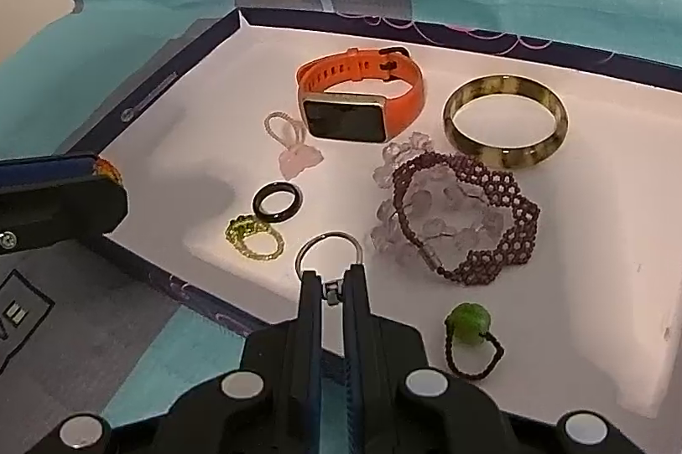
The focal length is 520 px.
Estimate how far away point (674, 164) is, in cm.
20.2
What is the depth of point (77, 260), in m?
0.237
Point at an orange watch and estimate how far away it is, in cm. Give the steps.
Location: (364, 118)
Endpoints: (297, 97), (425, 94)
Size in pixels = sqrt((425 - 297)^2 + (97 - 94)^2) = 128 px
Actual size ≈ 6.3 cm
Distance from the camera = focal length * actual size / size in pixels = 520 * 6.3 / 128 = 25.6 cm
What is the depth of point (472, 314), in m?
0.162
